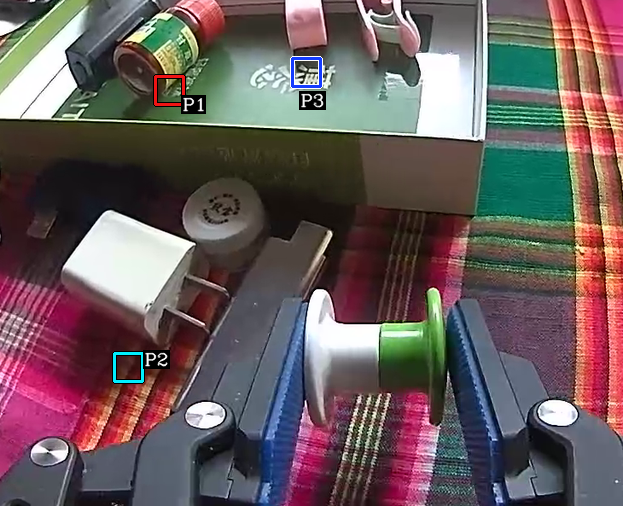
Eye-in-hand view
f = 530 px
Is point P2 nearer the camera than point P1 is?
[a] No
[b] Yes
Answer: [b]
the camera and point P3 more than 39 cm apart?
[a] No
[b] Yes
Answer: [a]
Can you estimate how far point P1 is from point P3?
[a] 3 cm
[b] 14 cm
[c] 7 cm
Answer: [c]
